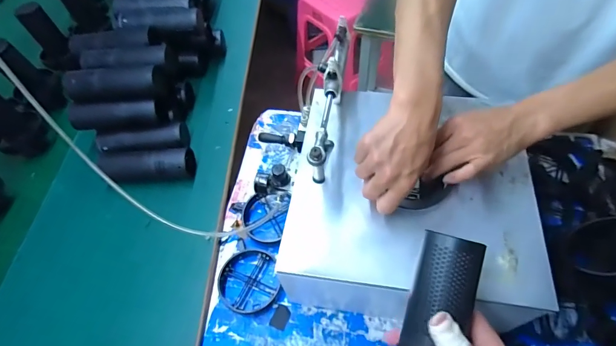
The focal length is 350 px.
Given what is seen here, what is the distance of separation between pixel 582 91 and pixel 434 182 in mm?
188

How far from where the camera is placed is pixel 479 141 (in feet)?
1.30

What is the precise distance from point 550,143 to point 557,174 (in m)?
0.09

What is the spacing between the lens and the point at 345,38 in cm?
52.8

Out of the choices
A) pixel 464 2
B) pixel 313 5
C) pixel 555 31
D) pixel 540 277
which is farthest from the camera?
pixel 313 5

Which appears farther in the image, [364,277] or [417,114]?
[364,277]

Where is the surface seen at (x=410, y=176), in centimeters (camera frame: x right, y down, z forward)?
(11.1, 0.4, 37.9)

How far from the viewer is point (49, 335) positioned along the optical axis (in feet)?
1.83

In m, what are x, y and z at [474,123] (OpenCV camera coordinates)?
(0.195, -0.059, 0.410)

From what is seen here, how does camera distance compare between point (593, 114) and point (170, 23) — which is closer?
point (593, 114)

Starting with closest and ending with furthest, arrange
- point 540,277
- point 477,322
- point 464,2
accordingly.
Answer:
point 477,322 < point 540,277 < point 464,2

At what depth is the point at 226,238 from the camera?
1.980 feet

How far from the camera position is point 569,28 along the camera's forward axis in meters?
0.52

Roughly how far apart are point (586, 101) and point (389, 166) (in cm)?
24.0

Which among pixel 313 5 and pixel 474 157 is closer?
pixel 474 157

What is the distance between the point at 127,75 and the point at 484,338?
69.8 centimetres

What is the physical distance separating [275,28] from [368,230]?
6.484 ft

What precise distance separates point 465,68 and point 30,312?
842mm

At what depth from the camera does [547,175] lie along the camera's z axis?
0.60m

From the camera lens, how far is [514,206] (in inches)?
16.61

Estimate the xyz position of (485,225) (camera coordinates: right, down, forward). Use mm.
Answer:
(212, 62, 417)

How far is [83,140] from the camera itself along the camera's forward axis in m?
0.74

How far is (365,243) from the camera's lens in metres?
0.43
